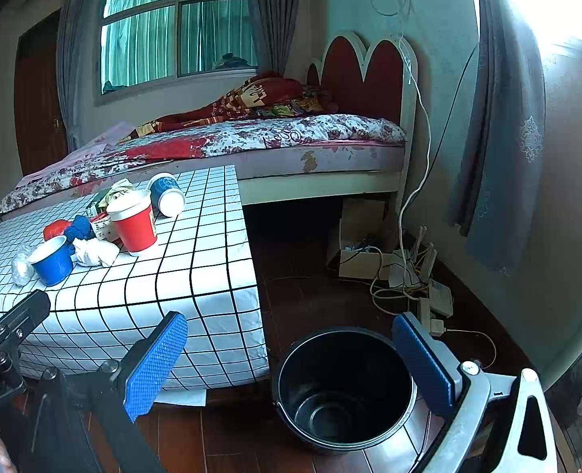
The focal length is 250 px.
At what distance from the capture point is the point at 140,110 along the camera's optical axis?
1.685 meters

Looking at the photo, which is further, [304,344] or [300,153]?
[300,153]

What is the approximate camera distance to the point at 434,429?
1.295 feet

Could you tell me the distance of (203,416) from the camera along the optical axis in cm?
46.2

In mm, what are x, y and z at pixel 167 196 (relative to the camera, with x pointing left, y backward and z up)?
(216, -393, 71)

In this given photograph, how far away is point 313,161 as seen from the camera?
843 millimetres

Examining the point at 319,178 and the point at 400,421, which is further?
the point at 319,178

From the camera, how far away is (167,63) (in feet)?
5.308

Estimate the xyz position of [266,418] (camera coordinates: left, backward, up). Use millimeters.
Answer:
(57, -470, -429)

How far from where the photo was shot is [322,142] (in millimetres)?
834

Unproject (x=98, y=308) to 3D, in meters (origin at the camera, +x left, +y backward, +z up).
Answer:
(0.245, -0.235, -0.090)

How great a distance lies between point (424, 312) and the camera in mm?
674

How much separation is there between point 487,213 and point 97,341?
0.808m

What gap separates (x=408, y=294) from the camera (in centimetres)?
79.0

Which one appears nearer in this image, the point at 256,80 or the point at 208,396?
the point at 208,396

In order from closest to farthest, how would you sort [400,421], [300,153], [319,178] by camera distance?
[400,421] < [300,153] < [319,178]

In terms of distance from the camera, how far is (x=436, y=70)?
0.661 meters

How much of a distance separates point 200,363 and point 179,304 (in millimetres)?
139

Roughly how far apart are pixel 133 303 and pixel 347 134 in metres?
0.855

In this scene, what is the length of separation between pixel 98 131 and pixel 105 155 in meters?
1.521

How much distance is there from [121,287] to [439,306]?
865mm

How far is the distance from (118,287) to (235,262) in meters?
0.157

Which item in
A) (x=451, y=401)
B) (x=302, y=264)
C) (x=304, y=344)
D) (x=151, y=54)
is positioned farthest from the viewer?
(x=151, y=54)
